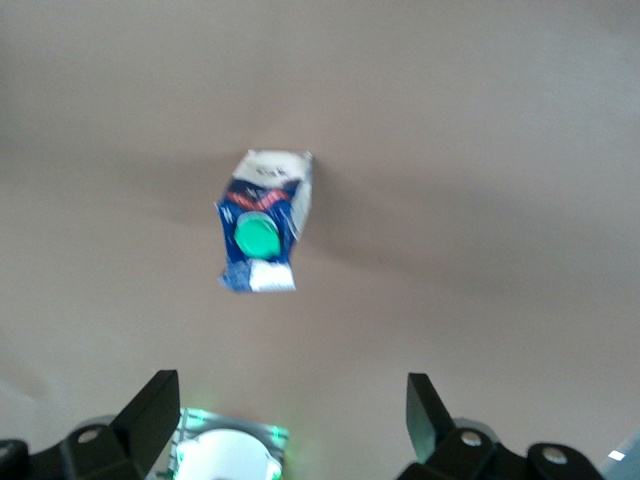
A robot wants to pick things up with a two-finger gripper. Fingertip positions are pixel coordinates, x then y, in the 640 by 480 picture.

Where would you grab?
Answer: [[219, 234], [308, 233]]

